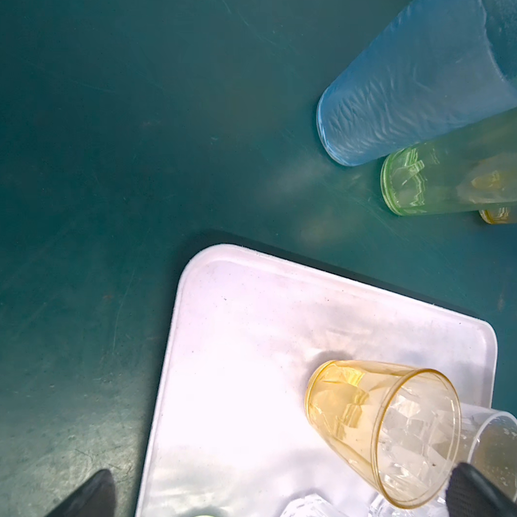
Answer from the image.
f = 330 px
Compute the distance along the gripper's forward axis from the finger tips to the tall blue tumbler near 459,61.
138 mm
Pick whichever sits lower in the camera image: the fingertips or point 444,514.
point 444,514
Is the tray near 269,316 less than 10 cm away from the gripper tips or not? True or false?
false
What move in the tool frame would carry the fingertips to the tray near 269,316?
6 mm left, 42 mm down, 158 mm forward
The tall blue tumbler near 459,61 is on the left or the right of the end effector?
right
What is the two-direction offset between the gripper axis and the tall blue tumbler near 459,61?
94 mm right, 111 mm up
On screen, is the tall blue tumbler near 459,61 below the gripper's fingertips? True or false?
false
